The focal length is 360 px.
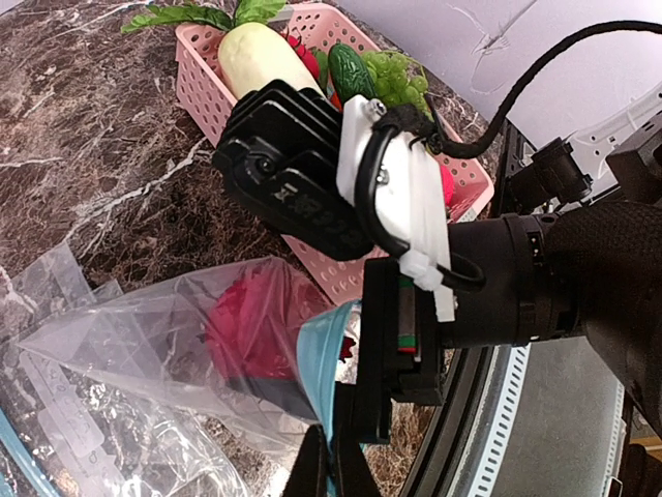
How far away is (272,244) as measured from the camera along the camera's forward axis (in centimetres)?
30.8

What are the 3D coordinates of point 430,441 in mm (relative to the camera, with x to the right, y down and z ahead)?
(105, 185, 298)

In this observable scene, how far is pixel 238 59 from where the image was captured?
0.776ft

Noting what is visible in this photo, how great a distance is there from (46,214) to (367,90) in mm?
290

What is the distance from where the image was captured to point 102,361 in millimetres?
205

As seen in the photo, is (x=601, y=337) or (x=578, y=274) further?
(x=578, y=274)

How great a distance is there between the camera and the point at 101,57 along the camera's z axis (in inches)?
11.80

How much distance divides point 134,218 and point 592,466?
718 millimetres

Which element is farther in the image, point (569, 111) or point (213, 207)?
point (569, 111)

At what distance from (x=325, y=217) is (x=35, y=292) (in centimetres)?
25.2

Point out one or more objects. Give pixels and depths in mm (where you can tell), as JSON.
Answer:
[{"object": "light blue zipper", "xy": [313, 357]}, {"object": "slim dark green cucumber", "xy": [352, 72], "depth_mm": 269}, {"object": "long white radish", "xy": [264, 63], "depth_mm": 233}]

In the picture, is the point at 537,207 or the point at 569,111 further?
the point at 569,111

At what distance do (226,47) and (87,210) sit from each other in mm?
173

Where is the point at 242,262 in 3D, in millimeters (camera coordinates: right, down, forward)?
(-65, 10, 286)

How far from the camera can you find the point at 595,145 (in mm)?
325

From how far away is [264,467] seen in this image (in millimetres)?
235

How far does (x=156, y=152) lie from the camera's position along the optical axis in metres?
0.292

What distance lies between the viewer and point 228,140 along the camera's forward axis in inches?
3.37
